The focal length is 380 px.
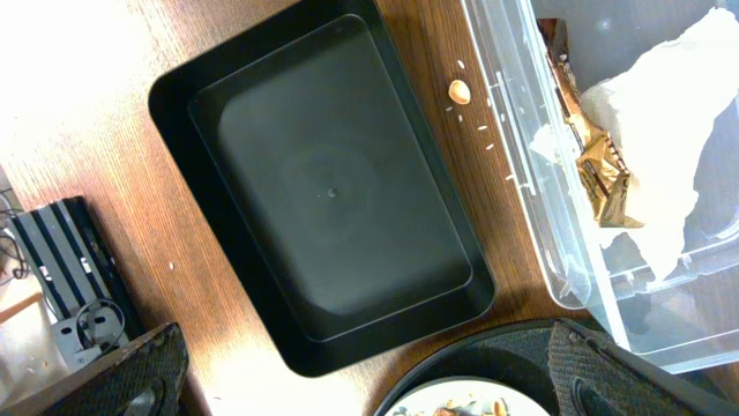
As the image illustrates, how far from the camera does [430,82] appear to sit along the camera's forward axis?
30.5 centimetres

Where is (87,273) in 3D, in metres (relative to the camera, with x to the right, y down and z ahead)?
(-0.254, 0.058, 0.333)

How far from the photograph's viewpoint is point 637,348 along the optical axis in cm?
25.0

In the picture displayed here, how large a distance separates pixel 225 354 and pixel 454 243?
245mm

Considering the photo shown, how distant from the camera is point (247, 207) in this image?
0.332 m

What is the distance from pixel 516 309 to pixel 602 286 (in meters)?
0.120

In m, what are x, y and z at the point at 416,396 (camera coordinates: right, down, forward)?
(0.041, 0.170, 0.337)

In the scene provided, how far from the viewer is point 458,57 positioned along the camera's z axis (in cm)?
30.0

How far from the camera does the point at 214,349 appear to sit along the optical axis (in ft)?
1.195

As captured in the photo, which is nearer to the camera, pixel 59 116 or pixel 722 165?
pixel 722 165

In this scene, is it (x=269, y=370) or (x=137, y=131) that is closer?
(x=137, y=131)

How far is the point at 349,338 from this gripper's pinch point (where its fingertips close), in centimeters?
26.5

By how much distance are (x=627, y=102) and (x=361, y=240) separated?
0.769 ft

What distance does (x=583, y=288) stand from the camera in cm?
28.6

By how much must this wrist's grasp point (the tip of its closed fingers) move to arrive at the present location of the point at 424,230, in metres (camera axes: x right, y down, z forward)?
(0.048, -0.015, 0.232)

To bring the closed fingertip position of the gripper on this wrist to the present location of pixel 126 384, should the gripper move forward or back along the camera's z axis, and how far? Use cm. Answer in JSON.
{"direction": "back", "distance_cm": 2.3}

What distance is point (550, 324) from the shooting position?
12.89 inches

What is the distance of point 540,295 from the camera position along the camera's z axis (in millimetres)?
334

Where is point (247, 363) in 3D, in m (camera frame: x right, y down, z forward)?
(-0.120, 0.151, 0.365)

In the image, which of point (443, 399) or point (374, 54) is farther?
point (443, 399)

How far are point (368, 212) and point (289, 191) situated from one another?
0.072 meters

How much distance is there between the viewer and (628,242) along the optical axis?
0.314 meters

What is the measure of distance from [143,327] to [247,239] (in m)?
0.146

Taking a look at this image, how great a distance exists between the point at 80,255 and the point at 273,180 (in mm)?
186

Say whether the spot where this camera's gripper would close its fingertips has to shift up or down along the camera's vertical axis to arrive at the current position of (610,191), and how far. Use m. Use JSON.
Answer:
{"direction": "up", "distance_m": 0.046}
